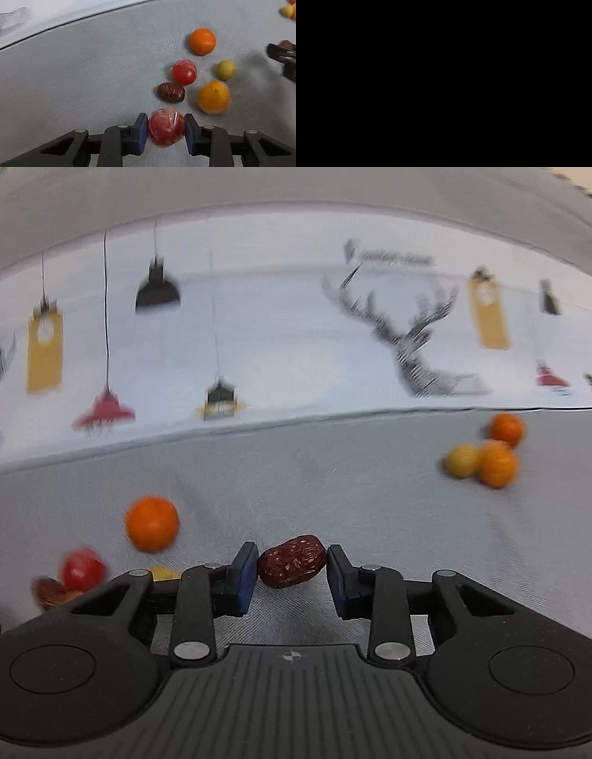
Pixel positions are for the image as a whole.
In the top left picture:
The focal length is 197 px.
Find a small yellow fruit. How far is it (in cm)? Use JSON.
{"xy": [226, 69], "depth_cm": 24.5}
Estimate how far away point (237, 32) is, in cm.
30.3
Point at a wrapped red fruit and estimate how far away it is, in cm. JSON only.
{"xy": [166, 129], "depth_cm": 12.9}
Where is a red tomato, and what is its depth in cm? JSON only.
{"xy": [184, 71], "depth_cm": 23.0}
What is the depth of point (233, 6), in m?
0.338
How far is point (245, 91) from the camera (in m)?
0.248
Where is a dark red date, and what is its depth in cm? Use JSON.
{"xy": [172, 92], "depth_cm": 22.3}
